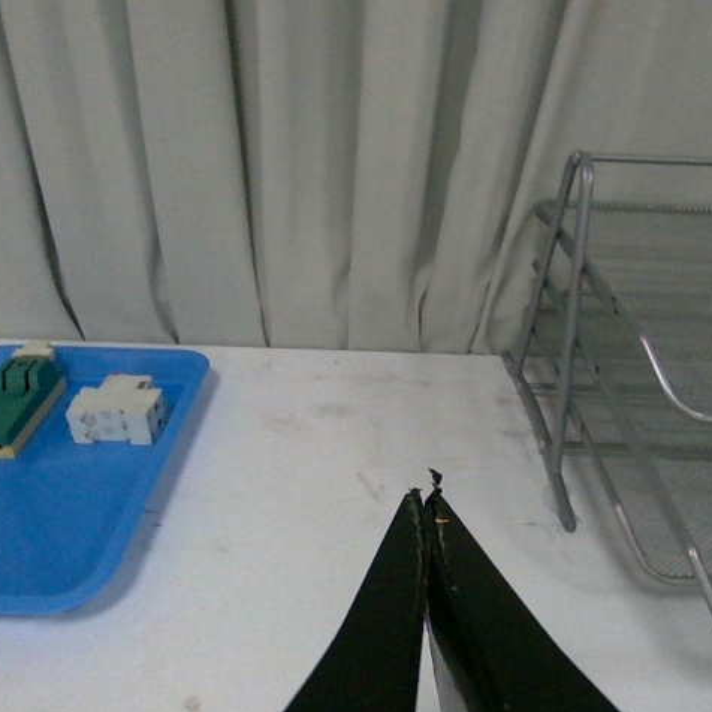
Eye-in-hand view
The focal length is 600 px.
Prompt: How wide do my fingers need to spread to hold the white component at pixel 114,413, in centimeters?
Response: 8.5 cm

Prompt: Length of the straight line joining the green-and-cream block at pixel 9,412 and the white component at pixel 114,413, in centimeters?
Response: 10.2 cm

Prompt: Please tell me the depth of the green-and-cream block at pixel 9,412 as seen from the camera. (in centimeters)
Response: 55.1 cm

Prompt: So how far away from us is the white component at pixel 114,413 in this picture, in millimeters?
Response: 543 mm

